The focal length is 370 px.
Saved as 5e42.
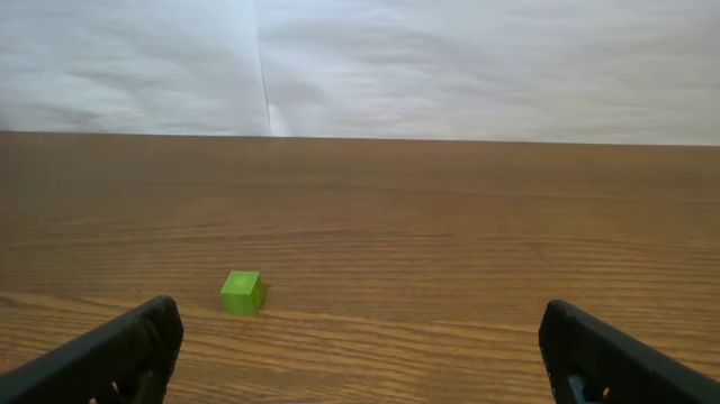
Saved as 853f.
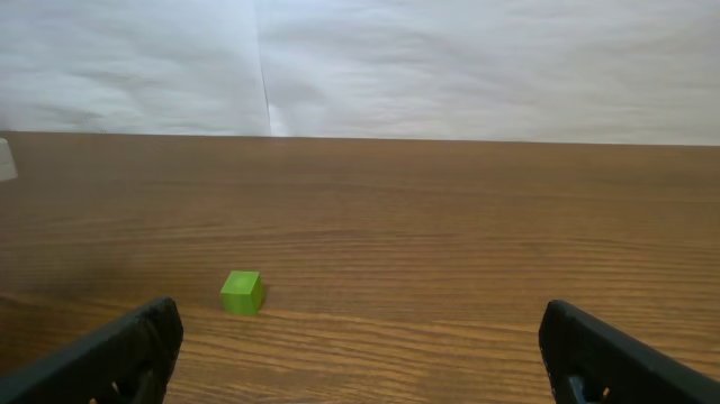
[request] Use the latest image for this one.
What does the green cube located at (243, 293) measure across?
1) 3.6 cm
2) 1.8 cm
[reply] 1
